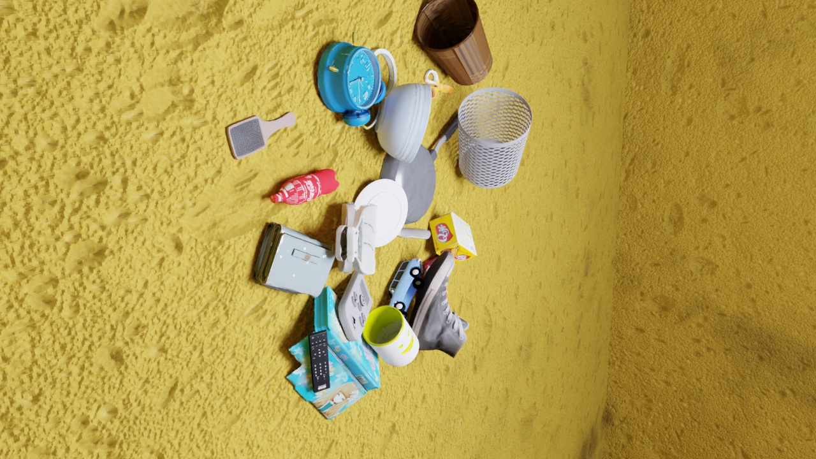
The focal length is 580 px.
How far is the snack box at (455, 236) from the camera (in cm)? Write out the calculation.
Edges: (450, 212), (462, 260)
Real span across the view ≈ 11.4 cm
Apparent span = √((462 - 450)² + (260 - 212)²) = 49 px
Distance = focal length · real span / apparent span = 580 · 11.4 / 49 = 134.9 cm
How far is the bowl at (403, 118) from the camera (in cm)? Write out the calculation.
Edges: (420, 83), (398, 160)
Real span across the view ≈ 14.8 cm
Apparent span = √((420 - 398)² + (160 - 83)²) = 80 px
Distance = focal length · real span / apparent span = 580 · 14.8 / 80 = 107.3 cm
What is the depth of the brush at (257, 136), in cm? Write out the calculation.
Edges: (229, 144), (295, 118)
Real span across the view ≈ 10.6 cm
Apparent span = √((295 - 229)² + (144 - 118)²) = 71 px
Distance = focal length · real span / apparent span = 580 · 10.6 / 71 = 86.6 cm
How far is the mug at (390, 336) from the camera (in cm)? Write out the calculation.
Edges: (371, 311), (412, 361)
Real span across the view ≈ 12.4 cm
Apparent span = √((412 - 371)² + (361 - 311)²) = 65 px
Distance = focal length · real span / apparent span = 580 · 12.4 / 65 = 110.6 cm
